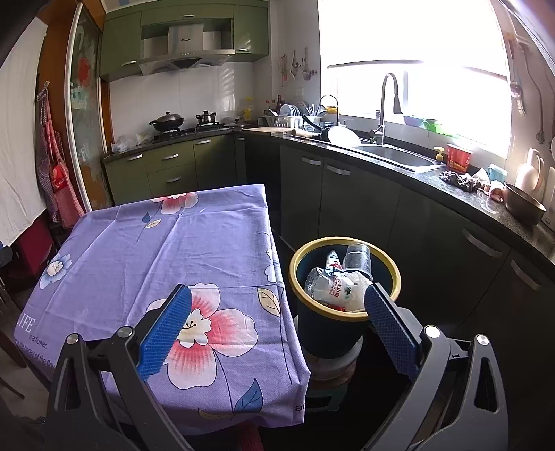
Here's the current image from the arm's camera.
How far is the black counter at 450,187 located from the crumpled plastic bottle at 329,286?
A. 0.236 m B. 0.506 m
B
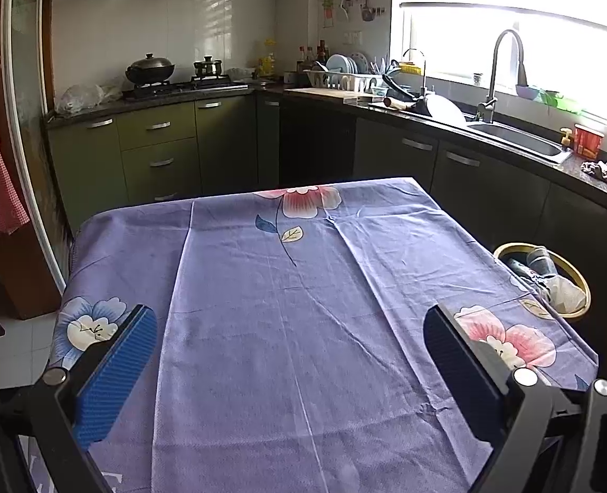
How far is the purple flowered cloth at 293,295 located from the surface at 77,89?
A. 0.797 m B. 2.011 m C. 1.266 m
B
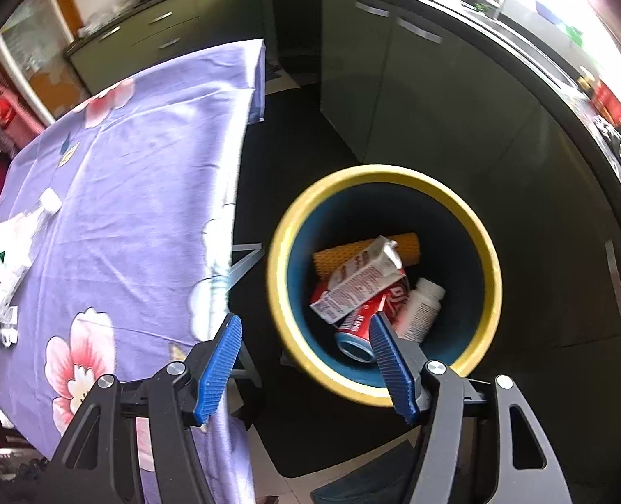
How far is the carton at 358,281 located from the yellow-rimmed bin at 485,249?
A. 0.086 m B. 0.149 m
B
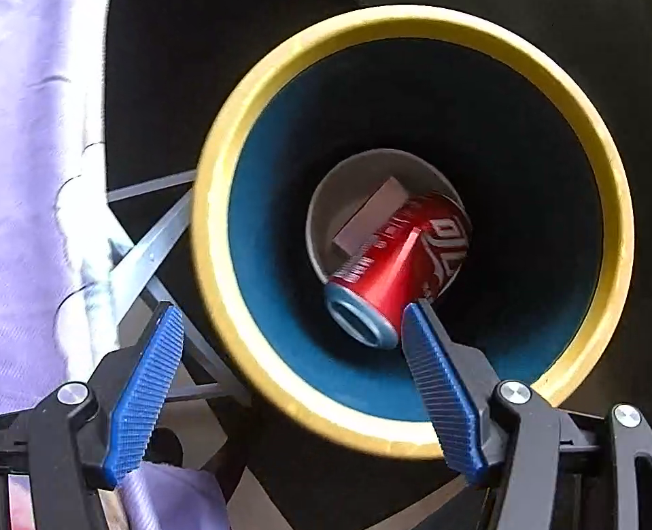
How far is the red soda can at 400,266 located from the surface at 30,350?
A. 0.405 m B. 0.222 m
B
